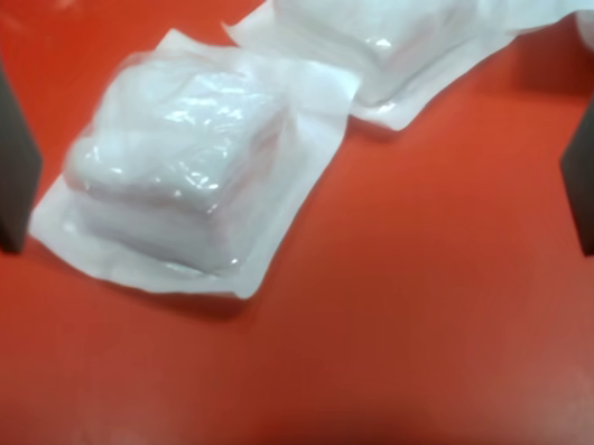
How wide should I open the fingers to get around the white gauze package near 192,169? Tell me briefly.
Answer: 6.0 cm or so.
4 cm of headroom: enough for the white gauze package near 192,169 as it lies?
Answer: yes
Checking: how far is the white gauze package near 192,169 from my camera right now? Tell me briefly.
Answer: 16.7 cm, roughly.
